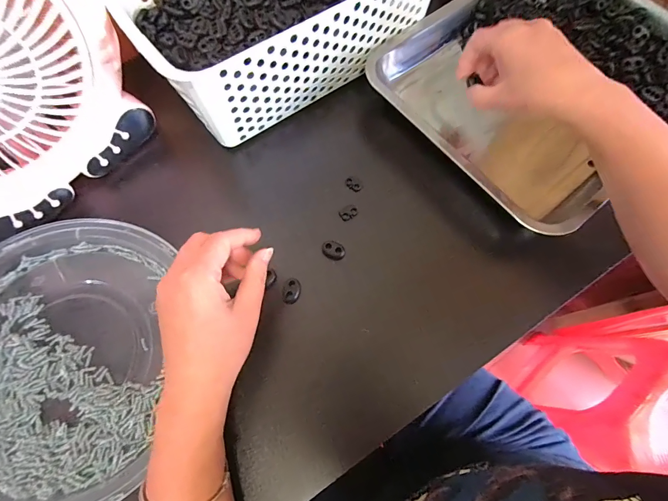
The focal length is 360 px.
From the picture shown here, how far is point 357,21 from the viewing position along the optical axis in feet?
1.12

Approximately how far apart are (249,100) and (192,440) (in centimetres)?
28.8

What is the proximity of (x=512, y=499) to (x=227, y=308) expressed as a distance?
211mm

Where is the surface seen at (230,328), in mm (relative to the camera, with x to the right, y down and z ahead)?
(-71, 53, 244)

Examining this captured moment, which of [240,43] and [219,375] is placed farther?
[240,43]

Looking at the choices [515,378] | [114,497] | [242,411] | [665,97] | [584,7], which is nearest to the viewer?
[114,497]

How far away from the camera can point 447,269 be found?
45.6cm

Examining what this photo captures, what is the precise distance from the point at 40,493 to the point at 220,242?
0.791ft

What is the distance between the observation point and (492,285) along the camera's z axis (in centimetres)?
43.4

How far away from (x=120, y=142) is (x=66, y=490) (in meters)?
0.31

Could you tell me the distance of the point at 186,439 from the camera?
0.23 meters

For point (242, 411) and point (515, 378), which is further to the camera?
point (515, 378)

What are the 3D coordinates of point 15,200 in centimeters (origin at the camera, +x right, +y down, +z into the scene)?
(-30.1, -4.7, 33.6)

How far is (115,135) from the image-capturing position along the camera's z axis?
0.36m

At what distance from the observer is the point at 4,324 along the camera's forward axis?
313 millimetres

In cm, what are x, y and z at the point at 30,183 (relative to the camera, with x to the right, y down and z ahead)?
(-28.6, -6.3, 33.6)

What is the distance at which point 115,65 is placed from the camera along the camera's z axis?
0.34 metres

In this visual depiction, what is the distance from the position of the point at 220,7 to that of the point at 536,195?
1.378 ft

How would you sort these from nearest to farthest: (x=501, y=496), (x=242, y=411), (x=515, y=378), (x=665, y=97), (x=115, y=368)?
(x=501, y=496) < (x=115, y=368) < (x=242, y=411) < (x=665, y=97) < (x=515, y=378)

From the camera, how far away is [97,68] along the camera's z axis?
32.8cm

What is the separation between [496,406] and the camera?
0.43 m

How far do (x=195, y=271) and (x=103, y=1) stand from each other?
27.2 cm
